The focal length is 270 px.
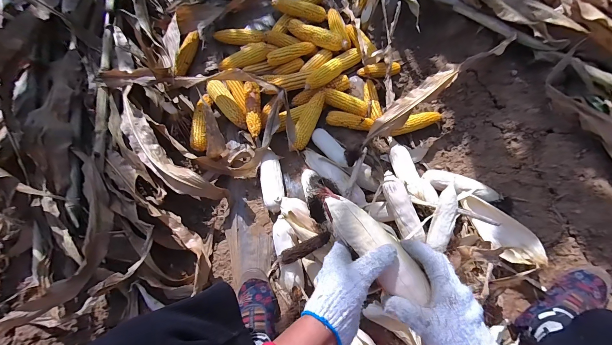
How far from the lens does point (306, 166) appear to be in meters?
0.803

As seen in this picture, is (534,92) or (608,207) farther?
(534,92)

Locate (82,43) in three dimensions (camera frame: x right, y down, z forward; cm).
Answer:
(-65.7, -38.0, 79.8)

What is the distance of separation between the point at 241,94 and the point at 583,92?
3.204ft

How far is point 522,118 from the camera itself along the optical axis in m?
0.771

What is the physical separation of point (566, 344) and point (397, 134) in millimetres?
561

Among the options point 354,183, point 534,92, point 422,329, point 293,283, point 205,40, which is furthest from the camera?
point 205,40

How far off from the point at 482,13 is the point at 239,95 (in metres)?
0.778

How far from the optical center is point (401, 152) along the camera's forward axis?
0.770 metres

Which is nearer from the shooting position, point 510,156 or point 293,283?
point 293,283

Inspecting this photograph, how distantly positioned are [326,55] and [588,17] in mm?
717

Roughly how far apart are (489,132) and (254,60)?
76.2cm

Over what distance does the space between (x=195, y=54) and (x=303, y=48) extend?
38.9cm

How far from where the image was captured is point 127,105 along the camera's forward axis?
0.758 metres

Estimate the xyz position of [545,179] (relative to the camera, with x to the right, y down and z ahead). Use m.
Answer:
(0.632, 0.018, 0.717)

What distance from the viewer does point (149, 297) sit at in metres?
0.660

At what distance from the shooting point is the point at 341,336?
0.939ft

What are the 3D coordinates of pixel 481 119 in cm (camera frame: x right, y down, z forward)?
(53.9, -16.3, 83.3)

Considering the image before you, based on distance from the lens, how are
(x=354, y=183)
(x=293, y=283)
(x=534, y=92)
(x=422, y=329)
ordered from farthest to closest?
(x=534, y=92) → (x=354, y=183) → (x=293, y=283) → (x=422, y=329)

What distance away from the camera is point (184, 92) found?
3.080ft

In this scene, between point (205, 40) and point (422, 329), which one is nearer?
point (422, 329)

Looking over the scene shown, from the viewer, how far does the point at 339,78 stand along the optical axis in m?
0.879

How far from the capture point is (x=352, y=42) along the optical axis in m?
0.952
